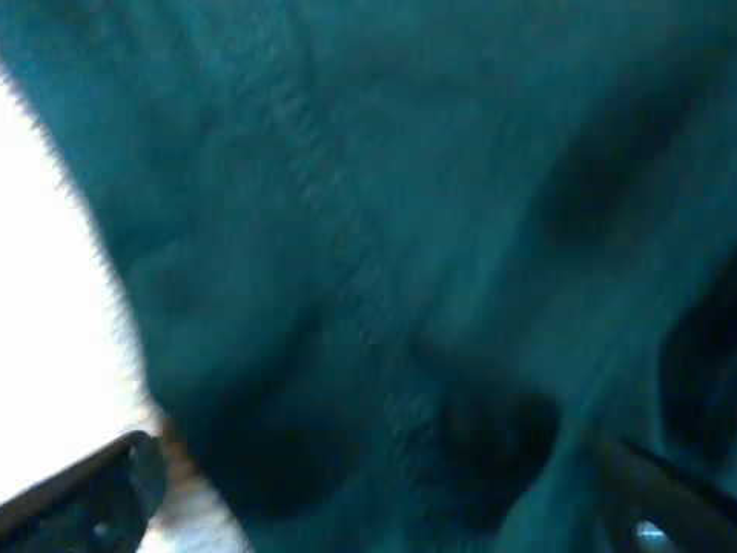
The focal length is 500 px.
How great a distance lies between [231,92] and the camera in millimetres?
100

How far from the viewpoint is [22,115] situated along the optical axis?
0.315 ft

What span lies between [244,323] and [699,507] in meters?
0.08

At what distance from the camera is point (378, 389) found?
10.5 cm

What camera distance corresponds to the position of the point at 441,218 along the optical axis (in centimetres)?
10.8

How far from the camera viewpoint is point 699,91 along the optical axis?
113 mm

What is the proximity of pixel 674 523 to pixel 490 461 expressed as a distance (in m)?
0.04

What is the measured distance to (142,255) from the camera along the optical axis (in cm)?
9.8

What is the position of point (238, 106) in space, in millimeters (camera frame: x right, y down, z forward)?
(-26, -34, 100)

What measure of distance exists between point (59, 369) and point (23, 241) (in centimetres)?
2.5

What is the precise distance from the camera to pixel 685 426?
11.3 centimetres

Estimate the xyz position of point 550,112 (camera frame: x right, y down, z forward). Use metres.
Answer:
(0.041, -0.037, 0.110)

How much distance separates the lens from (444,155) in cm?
10.8

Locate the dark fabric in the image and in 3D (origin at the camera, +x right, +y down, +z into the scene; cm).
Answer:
(476, 229), at (2.4, -1.0, 10.8)
